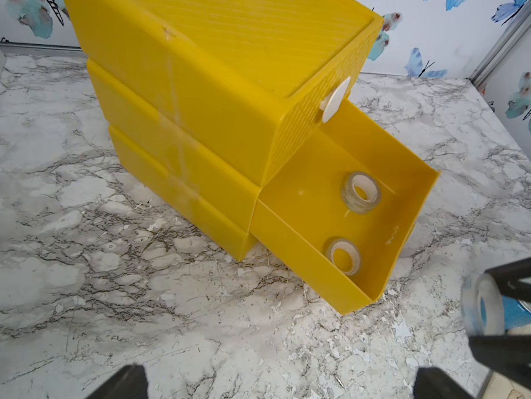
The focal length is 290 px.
Input: Tell me the along-axis distance from the gripper's tips to the smooth yellow drawer located at (x=186, y=157). [centimetres] Leave out the unit.
Output: 19.6
Input: If the jaws kept going straight ahead, would they pass within 5 centimeters of the smooth yellow drawer located at (x=186, y=157)? (yes/no)
Output: no
